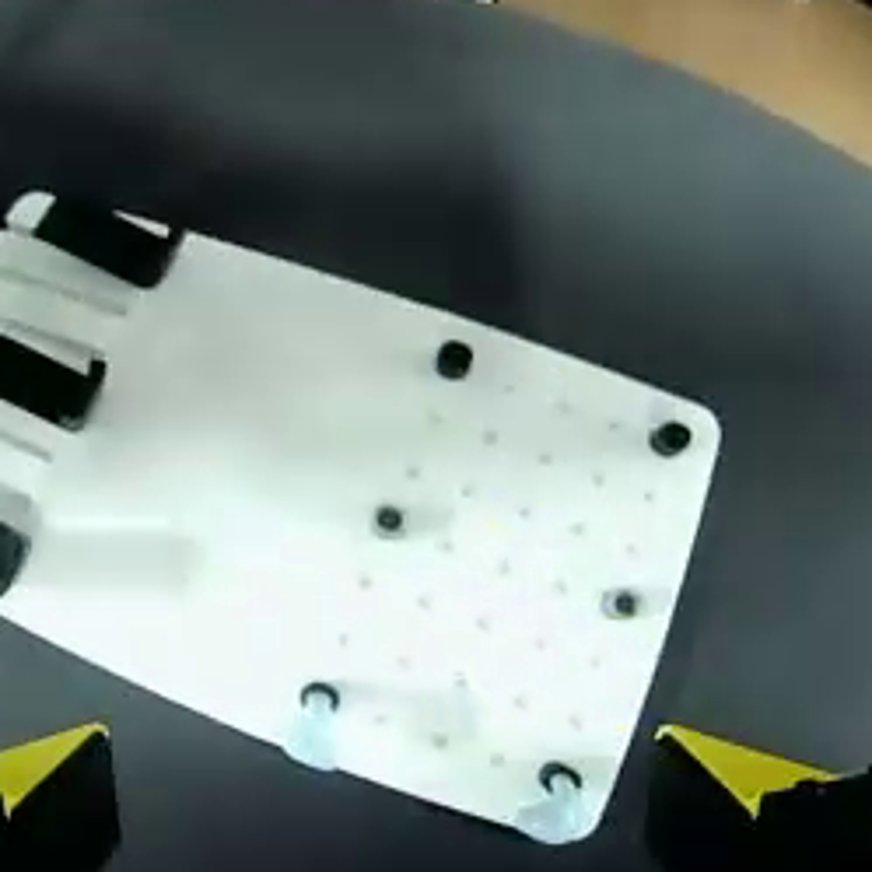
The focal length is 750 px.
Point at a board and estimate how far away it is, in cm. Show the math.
Pixel: (348, 527)
Opposite edges: (210, 717), (363, 288)
Size in the image = sqrt((363 - 210)^2 + (717 - 288)^2) = 455 px
Real size ≈ 15.7 cm
Depth = focal length * real size / size in the image = 750 * 15.7 / 455 = 25.9 cm
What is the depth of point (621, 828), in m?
0.23
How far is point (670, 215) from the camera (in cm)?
28.2
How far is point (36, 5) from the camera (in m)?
0.31
